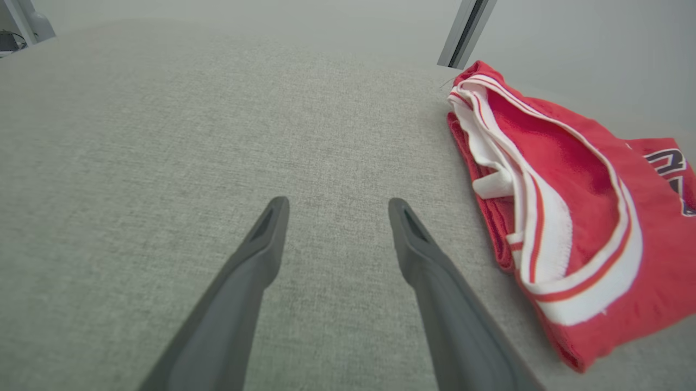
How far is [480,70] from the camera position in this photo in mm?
202

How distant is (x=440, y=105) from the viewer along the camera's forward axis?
25.2cm

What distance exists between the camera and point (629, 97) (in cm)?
65.0

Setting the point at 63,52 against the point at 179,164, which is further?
the point at 63,52

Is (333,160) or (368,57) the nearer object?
(333,160)

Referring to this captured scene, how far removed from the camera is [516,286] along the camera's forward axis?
5.18 inches

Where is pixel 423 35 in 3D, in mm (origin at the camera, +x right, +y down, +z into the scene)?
(173, -347, 606)

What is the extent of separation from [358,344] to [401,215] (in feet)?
0.183

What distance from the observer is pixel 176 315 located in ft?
0.333

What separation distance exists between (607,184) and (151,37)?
0.426 metres

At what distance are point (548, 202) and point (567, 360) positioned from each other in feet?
0.246

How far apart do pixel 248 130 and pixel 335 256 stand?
108 mm

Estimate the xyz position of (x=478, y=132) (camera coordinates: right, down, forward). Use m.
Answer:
(0.089, -0.037, 0.180)

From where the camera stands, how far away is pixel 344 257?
0.128 metres

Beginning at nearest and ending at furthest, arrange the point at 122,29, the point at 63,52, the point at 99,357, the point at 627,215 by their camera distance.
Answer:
1. the point at 99,357
2. the point at 627,215
3. the point at 63,52
4. the point at 122,29

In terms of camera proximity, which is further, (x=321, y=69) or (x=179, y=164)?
(x=321, y=69)

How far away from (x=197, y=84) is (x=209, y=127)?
0.065m

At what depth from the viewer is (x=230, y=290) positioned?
0.066 m

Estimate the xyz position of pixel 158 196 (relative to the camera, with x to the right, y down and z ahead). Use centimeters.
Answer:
(-9.7, 0.5, 13.4)

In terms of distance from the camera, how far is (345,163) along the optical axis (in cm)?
17.1

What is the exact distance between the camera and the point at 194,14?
581mm

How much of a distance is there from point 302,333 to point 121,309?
7.1 centimetres

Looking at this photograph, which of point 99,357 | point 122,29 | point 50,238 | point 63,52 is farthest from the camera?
point 122,29
